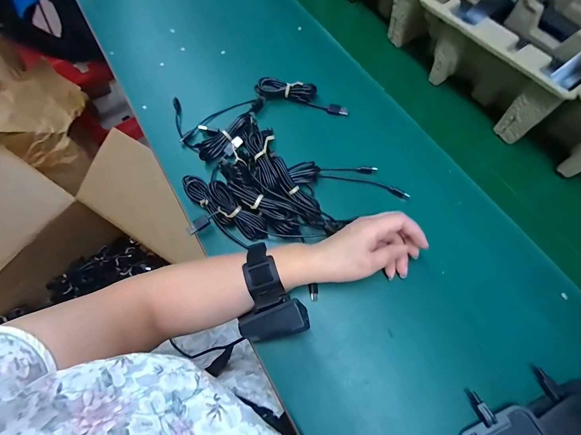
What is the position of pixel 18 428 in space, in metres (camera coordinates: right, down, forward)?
(-0.149, 0.115, 0.167)

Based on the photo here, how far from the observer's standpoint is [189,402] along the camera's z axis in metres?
0.220

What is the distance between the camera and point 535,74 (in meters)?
0.343

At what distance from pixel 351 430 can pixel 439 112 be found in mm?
462

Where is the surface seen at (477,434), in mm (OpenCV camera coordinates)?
(183, 212, 299)

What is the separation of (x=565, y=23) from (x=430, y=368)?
17.70 inches

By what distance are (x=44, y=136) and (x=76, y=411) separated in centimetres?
78.3

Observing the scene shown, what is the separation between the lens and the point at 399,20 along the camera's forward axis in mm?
474

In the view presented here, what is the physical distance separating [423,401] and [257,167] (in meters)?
0.323

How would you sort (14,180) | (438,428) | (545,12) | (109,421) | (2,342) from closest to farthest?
(109,421) → (2,342) → (438,428) → (545,12) → (14,180)

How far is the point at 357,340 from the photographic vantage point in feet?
1.127

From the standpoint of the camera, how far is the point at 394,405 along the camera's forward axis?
315 millimetres

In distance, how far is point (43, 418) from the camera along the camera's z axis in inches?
6.90

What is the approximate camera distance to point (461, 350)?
1.082 feet

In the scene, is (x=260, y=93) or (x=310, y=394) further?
(x=260, y=93)

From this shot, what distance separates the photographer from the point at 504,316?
13.56 inches

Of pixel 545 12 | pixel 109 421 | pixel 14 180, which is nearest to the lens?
pixel 109 421

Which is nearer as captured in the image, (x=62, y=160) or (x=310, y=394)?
(x=310, y=394)

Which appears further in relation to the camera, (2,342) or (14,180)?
(14,180)

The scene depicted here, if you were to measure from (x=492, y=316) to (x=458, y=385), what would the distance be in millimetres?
88

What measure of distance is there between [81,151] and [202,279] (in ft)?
2.573

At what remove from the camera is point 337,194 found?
415 millimetres

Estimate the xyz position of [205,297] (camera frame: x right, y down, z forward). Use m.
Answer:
(-0.091, 0.086, 0.327)
